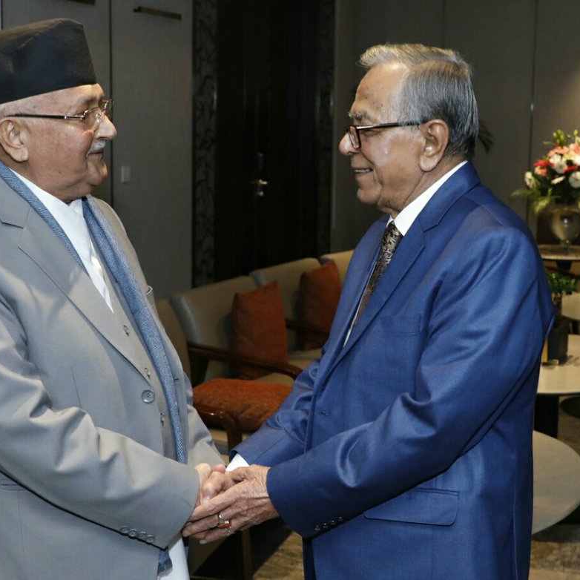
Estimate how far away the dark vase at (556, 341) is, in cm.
454.3
